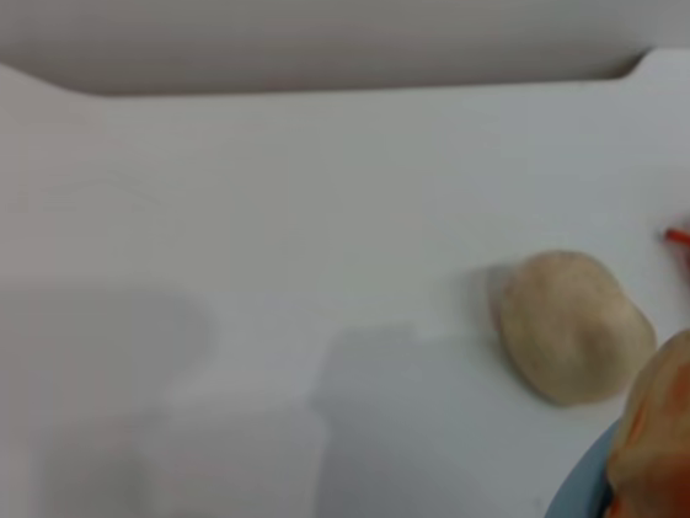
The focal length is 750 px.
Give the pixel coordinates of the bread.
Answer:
(682,444)

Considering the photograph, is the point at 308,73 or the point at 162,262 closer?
the point at 162,262

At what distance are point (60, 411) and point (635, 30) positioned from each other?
382 millimetres

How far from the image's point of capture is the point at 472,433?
0.966ft

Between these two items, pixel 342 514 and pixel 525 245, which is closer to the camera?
pixel 342 514

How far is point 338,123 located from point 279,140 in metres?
0.034

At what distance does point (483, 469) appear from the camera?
28.8 centimetres

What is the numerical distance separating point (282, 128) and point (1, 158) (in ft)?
0.380

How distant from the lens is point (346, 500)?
261 mm

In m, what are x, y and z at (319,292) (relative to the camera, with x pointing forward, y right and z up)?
(0.300, -0.010, -0.013)

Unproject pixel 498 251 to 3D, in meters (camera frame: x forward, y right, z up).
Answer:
(0.348, 0.071, 0.003)

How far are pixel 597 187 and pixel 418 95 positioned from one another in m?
0.106

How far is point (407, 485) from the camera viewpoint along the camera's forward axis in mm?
273

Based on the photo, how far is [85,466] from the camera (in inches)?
9.24

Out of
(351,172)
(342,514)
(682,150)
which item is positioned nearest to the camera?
(342,514)

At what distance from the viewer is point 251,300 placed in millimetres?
286

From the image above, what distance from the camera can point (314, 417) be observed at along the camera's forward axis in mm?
272

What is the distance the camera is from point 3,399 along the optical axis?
0.236 metres
